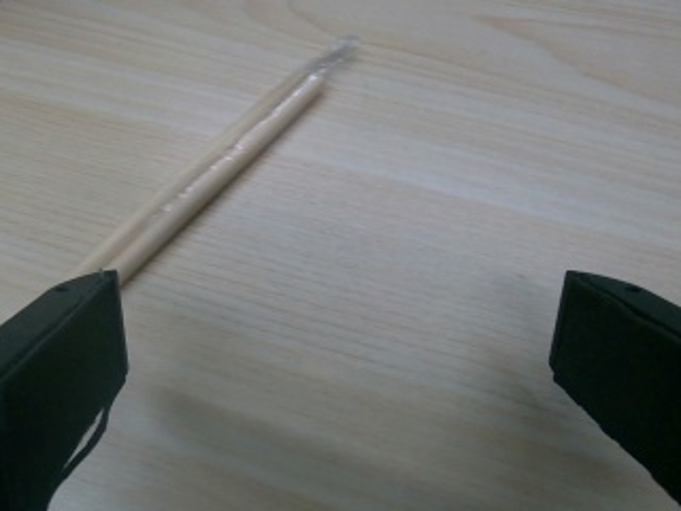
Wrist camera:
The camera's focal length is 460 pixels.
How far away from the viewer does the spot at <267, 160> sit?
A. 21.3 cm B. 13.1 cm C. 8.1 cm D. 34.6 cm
B. 13.1 cm

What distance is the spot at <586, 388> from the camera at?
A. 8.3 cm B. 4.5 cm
A. 8.3 cm

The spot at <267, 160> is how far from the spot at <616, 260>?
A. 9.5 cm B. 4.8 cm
A. 9.5 cm

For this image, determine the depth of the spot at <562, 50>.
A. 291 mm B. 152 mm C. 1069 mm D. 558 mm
B. 152 mm

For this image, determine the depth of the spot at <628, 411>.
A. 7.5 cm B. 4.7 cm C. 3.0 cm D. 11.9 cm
A. 7.5 cm

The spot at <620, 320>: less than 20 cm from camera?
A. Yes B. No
A. Yes

